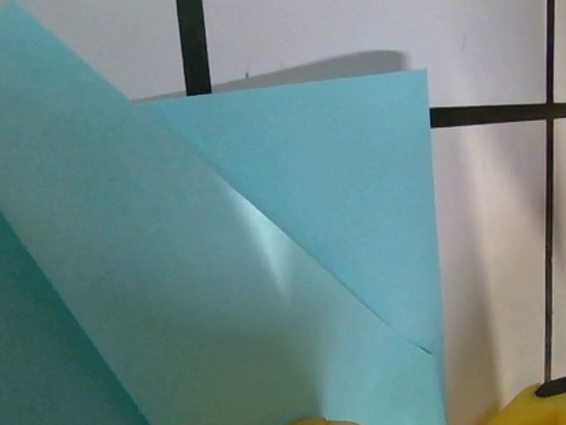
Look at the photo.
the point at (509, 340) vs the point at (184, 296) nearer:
the point at (184, 296)
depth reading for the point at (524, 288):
134 millimeters
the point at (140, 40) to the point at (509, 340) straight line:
109 millimeters
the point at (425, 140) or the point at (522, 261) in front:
the point at (425, 140)
